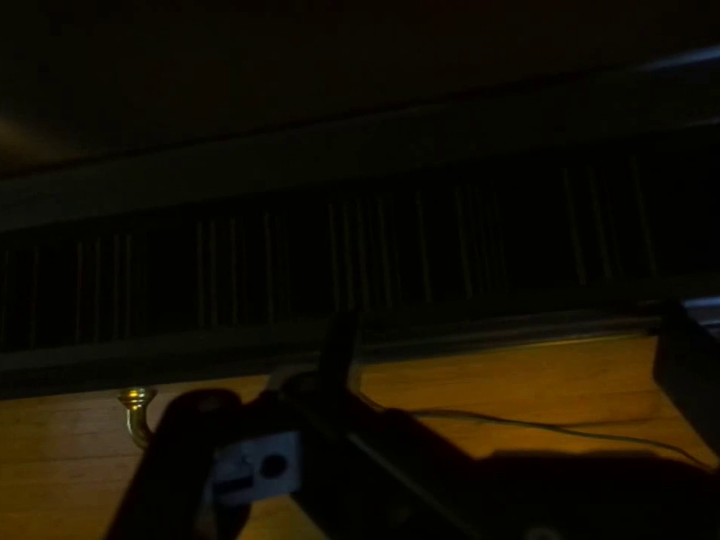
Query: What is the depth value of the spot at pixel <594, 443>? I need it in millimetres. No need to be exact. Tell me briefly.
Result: Roughly 1134 millimeters.
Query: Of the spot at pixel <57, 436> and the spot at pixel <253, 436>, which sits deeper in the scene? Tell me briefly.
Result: The more distant is the spot at pixel <57, 436>.
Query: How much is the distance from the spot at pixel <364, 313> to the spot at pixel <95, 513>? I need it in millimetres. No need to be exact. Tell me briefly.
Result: About 1540 millimeters apart.
